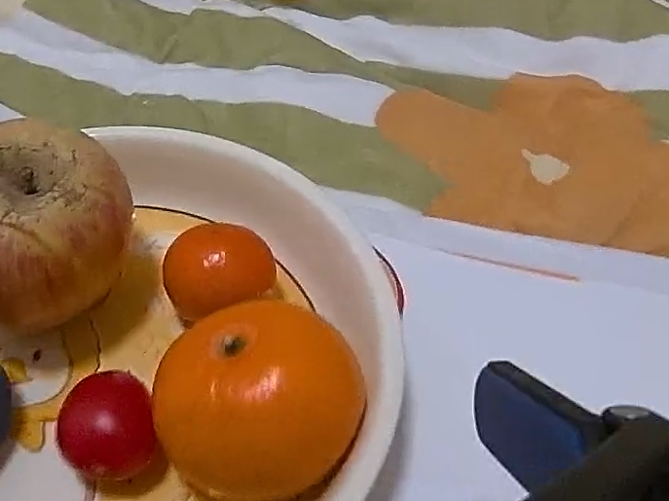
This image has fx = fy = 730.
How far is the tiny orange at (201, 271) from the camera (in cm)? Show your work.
True size ≈ 3.6 cm
Endpoints: (164, 285), (268, 246)
Apparent size = √((268 - 164)² + (285 - 246)²) = 111 px
Distance from the camera = focal length · true size / apparent size = 730 · 3.6 / 111 = 23.7 cm
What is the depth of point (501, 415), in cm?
11.8
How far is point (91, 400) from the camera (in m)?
0.195
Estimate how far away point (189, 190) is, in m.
0.275
